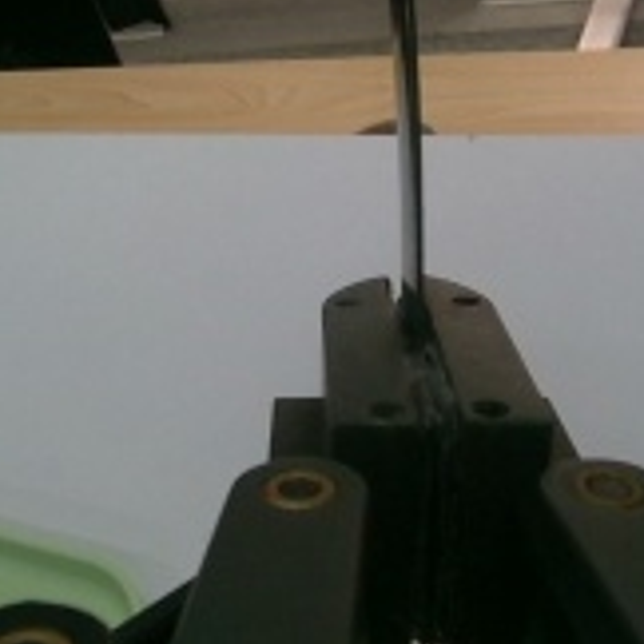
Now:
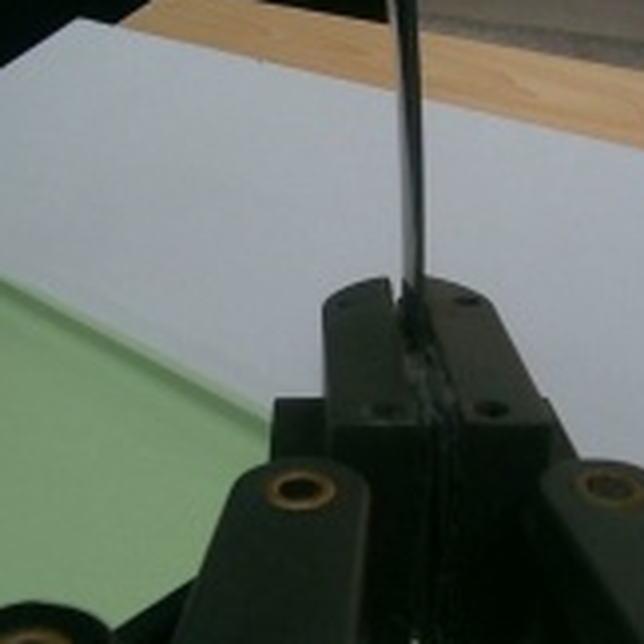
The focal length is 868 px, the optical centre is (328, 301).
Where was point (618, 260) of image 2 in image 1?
[195, 241]
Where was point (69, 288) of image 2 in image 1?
out of view
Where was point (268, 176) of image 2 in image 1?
out of view
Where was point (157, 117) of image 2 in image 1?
out of view
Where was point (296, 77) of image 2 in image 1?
out of view
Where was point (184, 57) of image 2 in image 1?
out of view
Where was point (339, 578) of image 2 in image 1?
on the gripper
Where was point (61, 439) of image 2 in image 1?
out of view
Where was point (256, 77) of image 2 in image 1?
out of view
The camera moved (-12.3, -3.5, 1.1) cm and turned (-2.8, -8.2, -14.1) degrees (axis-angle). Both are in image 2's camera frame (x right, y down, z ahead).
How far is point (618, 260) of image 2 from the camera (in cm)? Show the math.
In image 1: (195, 241)
Lens distortion: small
Corrected for the turn = (195, 241) rotated by (2.8, 8.2, 14.1) degrees = (342, 184)
Disparity in x = 342 - 618 = -276 px
Pixels from centre = 342 - 328 = 14 px
Depth = (focal length · move right - pixels from centre · move ahead) / disparity = (868 · (-12.3) - 14 · 1.1) / (-276) = (-10676.4 - 15.4) / (-276) = -10691.8 / (-276) = 38.7 cm
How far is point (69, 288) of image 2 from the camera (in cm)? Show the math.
In image 1: out of view, so can't triangulate
Estimated depth ≈ 45.0 cm
